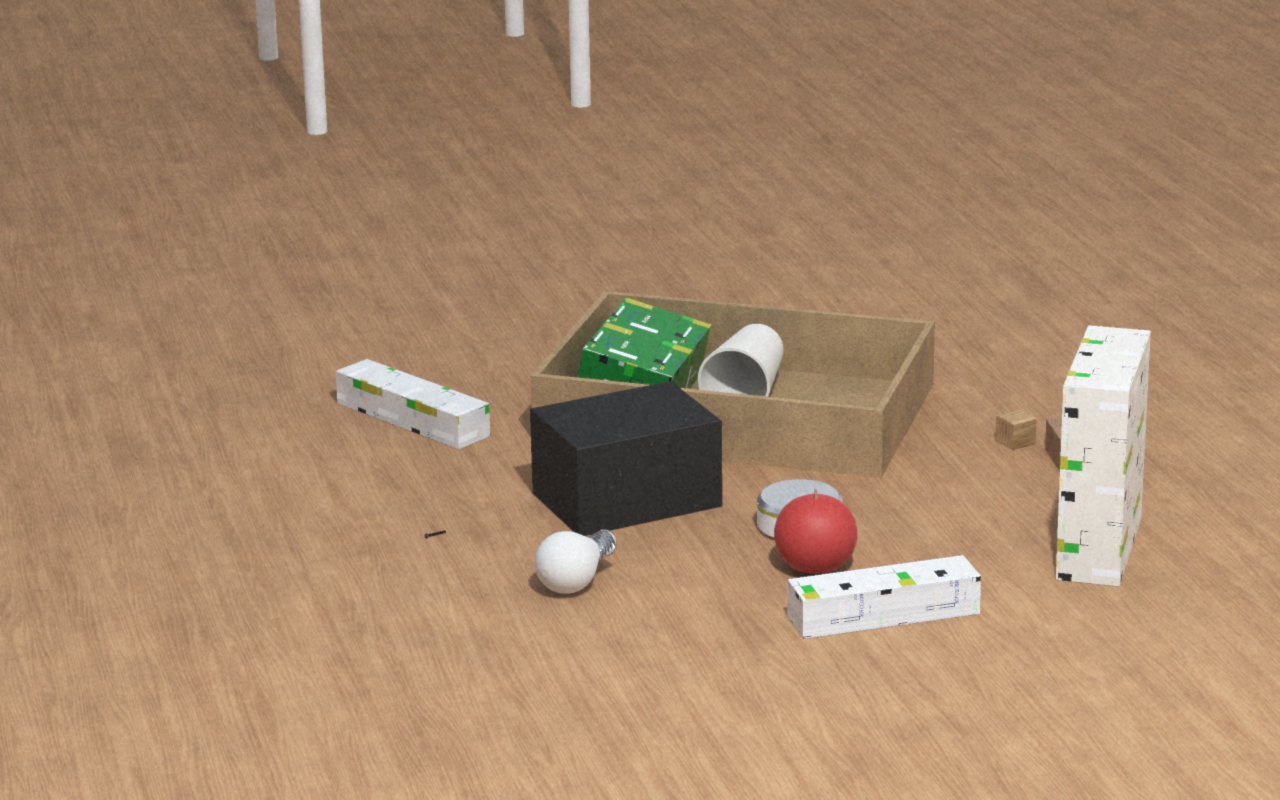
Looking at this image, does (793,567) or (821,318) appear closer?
(793,567)

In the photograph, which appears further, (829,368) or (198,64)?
(198,64)

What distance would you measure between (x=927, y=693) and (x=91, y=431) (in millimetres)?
1053

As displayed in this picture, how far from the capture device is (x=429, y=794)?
103.65 inches

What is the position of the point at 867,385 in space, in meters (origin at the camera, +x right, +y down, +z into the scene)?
(0.251, -0.016, 3.439)

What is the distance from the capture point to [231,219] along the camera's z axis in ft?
13.098

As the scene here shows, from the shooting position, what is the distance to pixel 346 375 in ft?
11.144

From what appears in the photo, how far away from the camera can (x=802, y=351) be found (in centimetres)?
346.8

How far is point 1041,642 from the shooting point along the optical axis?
2.871m

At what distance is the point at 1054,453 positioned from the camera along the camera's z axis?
3.239 m

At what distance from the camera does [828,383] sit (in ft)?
11.306

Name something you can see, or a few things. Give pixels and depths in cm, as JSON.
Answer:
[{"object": "box", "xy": [413, 403], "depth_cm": 333.1}]

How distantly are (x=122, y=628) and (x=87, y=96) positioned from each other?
1727 mm

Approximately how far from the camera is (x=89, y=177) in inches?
163.68

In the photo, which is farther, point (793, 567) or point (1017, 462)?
point (1017, 462)

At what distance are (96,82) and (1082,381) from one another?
208.8 cm

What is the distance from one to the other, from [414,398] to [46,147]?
1161 millimetres

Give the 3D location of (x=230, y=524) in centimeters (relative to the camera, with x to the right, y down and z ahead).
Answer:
(-41.2, 12.5, 313.8)
